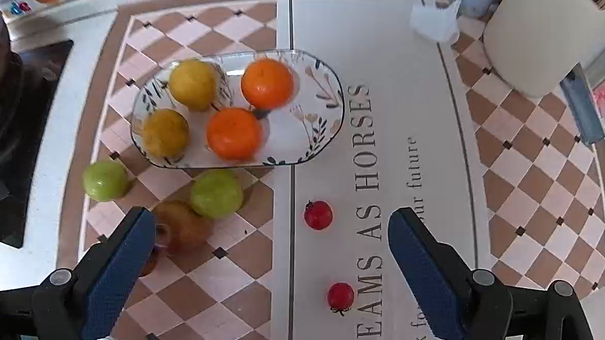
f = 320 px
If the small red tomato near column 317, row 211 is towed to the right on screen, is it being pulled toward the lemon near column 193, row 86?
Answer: no
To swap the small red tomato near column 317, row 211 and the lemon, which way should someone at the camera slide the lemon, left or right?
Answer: right
